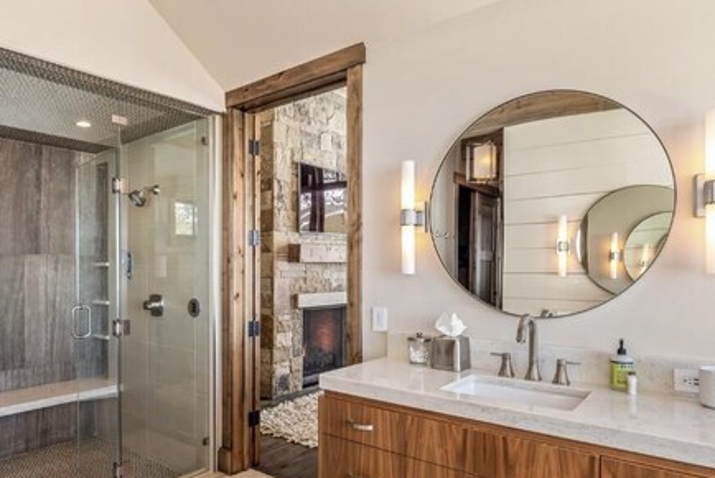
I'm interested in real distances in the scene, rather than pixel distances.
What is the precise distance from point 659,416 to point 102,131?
3.17 m

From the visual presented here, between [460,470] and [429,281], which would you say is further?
[429,281]

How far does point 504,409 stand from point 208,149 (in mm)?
2492

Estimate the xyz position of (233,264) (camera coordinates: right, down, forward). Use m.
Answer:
(-0.84, 0.17, 3.22)

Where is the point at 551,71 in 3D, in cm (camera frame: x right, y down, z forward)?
(78, -68, 222)

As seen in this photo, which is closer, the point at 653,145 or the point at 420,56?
the point at 653,145

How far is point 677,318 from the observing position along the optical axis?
193 centimetres

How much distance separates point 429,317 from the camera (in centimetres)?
244

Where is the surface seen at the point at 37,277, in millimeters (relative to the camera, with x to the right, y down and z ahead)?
(-2496, 298, 3539)

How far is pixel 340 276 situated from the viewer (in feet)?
18.3

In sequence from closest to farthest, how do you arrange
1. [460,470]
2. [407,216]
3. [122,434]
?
[460,470]
[407,216]
[122,434]

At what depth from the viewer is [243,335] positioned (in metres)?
3.25

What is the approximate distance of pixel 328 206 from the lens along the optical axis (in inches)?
208

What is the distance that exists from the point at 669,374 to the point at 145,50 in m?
2.96

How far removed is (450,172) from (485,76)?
438 mm

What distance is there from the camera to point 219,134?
10.8 ft

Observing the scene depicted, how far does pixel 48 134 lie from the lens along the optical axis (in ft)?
10.7

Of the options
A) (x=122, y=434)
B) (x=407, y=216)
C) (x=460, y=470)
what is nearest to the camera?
(x=460, y=470)

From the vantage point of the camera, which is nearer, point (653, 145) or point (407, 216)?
point (653, 145)

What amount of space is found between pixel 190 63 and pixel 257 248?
126 cm

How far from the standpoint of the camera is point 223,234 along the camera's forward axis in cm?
326

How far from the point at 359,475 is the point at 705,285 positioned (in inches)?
55.8

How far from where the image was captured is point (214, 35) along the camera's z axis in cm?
290
